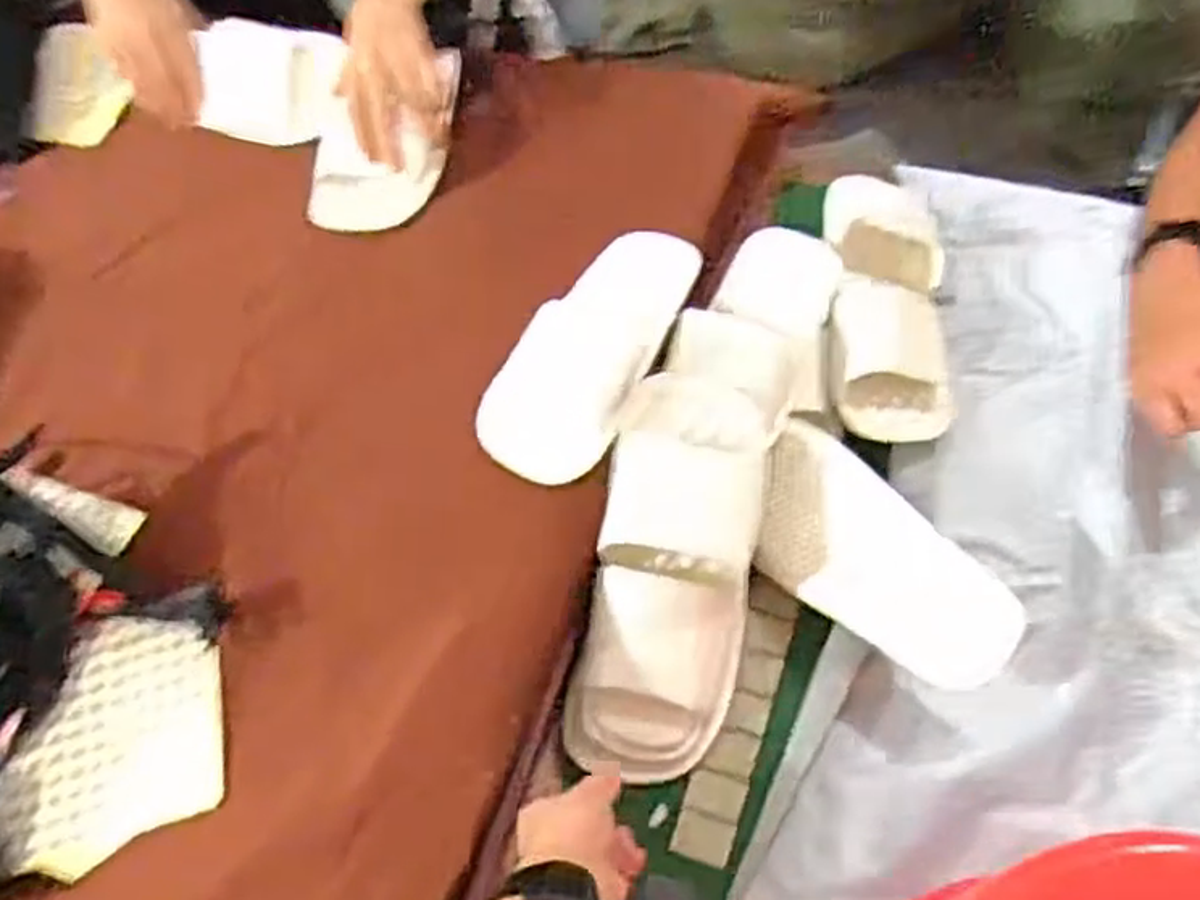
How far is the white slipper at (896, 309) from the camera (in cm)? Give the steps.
Edges: (883, 180), (893, 443)
True span parallel to the image plane ~ 22.3 cm
Span in pixels = sqrt((893 - 883)**2 + (443 - 180)**2) = 263 px
Focal length ~ 1080 px
Depth = focal length * true span / span in pixels = 1080 * 22.3 / 263 = 91.6 cm
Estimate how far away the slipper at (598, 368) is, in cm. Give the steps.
Edges: (646, 231), (517, 476)
True span parallel to the image plane ~ 20.9 cm
Span in pixels = sqrt((646 - 517)**2 + (476 - 231)**2) = 277 px
Depth = focal length * true span / span in pixels = 1080 * 20.9 / 277 = 81.5 cm
